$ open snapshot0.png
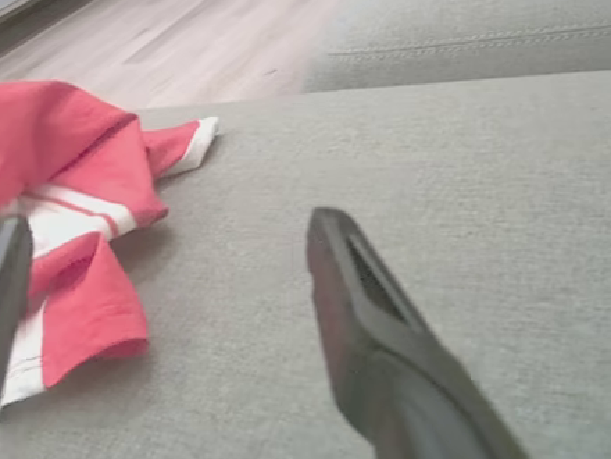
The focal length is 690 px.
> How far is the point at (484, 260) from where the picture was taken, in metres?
0.272m
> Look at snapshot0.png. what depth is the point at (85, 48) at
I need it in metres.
2.188m
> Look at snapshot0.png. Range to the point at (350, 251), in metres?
0.100m
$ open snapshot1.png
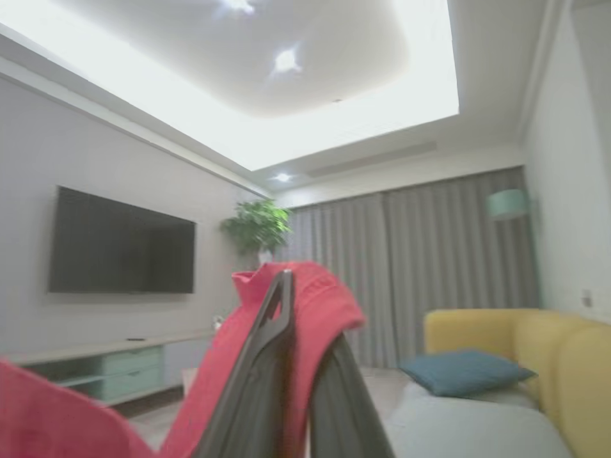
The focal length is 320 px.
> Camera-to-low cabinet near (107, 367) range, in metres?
1.927m
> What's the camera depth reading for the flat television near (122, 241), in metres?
2.409m
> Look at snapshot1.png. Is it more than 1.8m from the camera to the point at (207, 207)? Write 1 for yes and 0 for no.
1
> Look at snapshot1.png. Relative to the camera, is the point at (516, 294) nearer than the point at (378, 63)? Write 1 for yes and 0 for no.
0
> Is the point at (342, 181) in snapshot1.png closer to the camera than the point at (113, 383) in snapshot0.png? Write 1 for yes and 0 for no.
0
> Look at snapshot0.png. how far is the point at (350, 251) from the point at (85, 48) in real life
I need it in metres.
2.300m
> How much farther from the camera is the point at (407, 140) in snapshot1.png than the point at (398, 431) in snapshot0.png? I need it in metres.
3.336m
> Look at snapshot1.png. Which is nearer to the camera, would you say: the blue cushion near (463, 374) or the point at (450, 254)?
the blue cushion near (463, 374)
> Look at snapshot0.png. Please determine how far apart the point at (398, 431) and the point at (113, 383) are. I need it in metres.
0.206m
